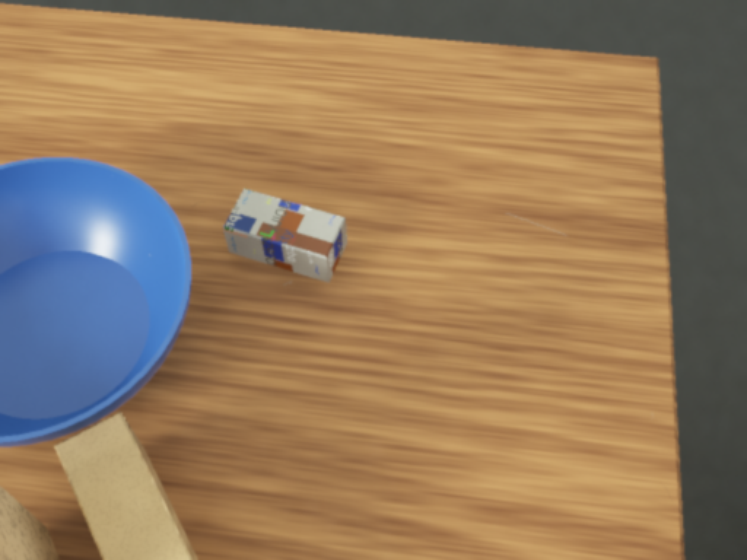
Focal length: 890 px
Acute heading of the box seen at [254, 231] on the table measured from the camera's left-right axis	20 deg
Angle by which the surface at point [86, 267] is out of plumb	90 deg
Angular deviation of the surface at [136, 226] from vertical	35 deg
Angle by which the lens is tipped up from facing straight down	32 deg
